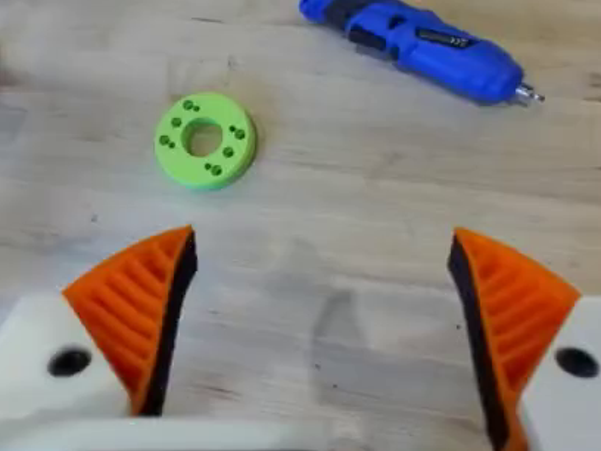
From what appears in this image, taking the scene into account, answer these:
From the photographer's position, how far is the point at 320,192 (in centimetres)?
48.8

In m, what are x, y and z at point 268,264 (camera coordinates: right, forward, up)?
(-0.028, 0.483, -0.035)

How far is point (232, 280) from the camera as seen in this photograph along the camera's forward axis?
485 millimetres

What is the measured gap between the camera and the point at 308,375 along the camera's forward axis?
46.1 centimetres

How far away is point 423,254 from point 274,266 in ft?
0.43

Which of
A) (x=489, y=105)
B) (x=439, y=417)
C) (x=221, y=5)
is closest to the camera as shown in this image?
(x=439, y=417)

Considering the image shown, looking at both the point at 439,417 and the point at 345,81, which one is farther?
the point at 345,81

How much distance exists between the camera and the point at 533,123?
0.47 meters

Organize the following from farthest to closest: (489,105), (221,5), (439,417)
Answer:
(221,5) > (489,105) > (439,417)

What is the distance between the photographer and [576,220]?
0.45 metres

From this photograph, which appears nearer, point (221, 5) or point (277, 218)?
point (277, 218)

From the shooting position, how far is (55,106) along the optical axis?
0.54 metres

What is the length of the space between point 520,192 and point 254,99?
25.8cm

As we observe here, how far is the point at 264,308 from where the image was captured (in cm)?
47.6

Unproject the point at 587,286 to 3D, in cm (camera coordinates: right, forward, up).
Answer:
(23.8, 44.4, -5.1)

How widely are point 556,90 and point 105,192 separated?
16.79 inches

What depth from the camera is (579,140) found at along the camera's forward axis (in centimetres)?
46.5

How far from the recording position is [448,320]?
45.3 cm

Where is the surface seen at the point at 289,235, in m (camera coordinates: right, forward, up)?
(-0.010, 0.485, -0.008)

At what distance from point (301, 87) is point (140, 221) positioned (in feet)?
0.65

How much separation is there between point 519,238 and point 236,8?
13.68 inches

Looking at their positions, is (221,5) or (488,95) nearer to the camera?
(488,95)

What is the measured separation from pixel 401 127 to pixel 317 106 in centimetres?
8.1
